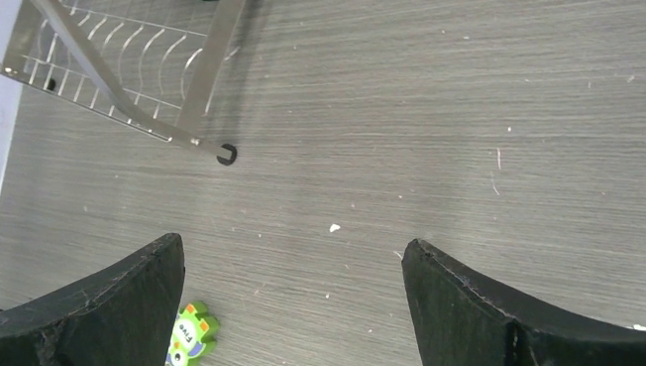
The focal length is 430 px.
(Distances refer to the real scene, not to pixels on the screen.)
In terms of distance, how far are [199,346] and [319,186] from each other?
0.661ft

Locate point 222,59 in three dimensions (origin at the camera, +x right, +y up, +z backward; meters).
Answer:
(-0.104, 0.127, -0.439)

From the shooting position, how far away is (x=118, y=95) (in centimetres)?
32.7

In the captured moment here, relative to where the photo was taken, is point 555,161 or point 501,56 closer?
point 555,161

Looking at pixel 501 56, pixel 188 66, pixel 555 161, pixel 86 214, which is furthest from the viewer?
pixel 86 214

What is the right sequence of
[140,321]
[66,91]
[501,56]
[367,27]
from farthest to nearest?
[66,91] > [367,27] > [501,56] > [140,321]

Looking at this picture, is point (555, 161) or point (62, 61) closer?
point (555, 161)

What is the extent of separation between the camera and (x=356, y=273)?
386 mm

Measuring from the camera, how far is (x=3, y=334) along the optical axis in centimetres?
6.1

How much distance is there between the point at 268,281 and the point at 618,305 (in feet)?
0.939

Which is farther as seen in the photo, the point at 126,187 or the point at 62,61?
the point at 62,61

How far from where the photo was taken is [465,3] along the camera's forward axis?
38.8 centimetres

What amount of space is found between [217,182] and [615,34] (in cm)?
38.0

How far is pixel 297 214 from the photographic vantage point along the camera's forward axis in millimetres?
421

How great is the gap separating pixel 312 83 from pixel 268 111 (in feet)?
0.186

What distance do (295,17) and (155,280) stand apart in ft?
1.325

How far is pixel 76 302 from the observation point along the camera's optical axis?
0.275 ft

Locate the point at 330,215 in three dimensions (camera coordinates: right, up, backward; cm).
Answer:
(0.7, -3.1, -40.6)

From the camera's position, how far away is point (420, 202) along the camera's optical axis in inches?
14.67

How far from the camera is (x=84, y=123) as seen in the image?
0.590 metres

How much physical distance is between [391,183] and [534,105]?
0.128 m

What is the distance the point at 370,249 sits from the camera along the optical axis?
0.385 m

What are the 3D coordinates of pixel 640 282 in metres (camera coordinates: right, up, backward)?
(0.217, -0.068, -0.300)
